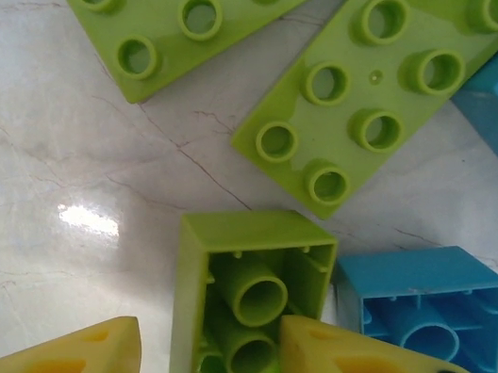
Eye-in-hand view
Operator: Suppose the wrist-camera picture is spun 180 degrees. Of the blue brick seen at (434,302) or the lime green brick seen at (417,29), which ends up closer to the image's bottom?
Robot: the lime green brick
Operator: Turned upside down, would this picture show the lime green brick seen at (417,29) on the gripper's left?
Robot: yes
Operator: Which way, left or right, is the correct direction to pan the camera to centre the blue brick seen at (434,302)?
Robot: right
